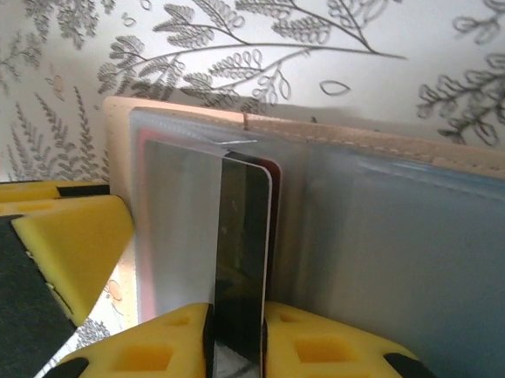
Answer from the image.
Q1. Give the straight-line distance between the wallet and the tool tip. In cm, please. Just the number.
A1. 4.7

